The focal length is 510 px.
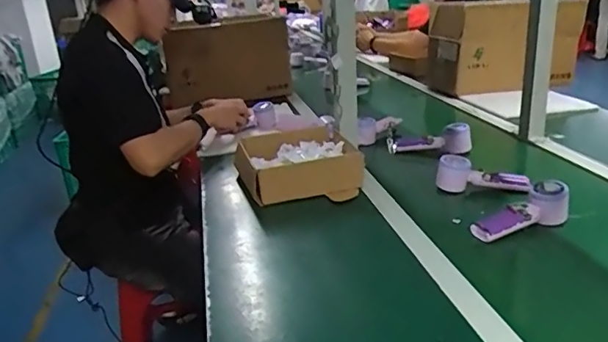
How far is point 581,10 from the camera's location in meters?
1.473

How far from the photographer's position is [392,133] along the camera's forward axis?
1.206 metres

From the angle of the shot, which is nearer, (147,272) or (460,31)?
(147,272)

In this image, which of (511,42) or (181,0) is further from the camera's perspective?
(511,42)

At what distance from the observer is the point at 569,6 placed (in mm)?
1453

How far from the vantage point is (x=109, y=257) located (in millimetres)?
1248

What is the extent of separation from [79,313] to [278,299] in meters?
0.832

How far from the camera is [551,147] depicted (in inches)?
43.31

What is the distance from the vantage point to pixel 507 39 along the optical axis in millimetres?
1427

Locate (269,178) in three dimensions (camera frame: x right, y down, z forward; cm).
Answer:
(-6.0, 1.4, 90.4)

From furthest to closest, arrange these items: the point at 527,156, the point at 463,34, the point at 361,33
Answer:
the point at 361,33, the point at 463,34, the point at 527,156

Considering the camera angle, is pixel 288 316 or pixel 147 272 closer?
pixel 288 316

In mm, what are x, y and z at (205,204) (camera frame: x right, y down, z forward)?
(-181, 61, 938)

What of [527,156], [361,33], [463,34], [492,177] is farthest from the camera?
[361,33]

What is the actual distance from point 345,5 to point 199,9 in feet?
1.341

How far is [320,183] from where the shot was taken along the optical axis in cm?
90.6

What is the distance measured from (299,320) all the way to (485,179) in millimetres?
422

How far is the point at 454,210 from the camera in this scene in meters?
0.937

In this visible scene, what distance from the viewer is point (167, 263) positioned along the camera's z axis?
1.233 metres

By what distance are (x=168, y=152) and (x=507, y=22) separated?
0.980 meters

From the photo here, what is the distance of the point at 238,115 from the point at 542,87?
2.261 ft

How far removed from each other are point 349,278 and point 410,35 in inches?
60.15

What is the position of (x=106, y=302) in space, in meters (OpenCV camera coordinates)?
(-0.541, 0.358, 1.404)
